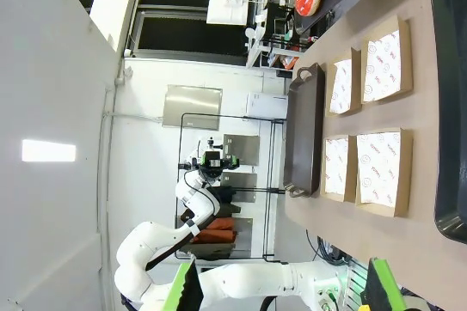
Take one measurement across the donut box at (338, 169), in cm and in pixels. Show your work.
Actual size ~ 14.8 cm
Edges: (337, 201), (341, 135)
Apparent size = sqrt((341 - 337)**2 + (201 - 135)**2) = 66 px
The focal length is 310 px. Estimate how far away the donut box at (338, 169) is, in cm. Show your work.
Distance from the camera = focal length * actual size / apparent size = 310 * 14.8 / 66 = 69.5 cm
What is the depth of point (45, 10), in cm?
164.7
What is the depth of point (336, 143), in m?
0.709
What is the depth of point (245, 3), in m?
2.899
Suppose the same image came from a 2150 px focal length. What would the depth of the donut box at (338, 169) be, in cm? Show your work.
Distance from the camera = focal length * actual size / apparent size = 2150 * 14.8 / 66 = 482.1 cm
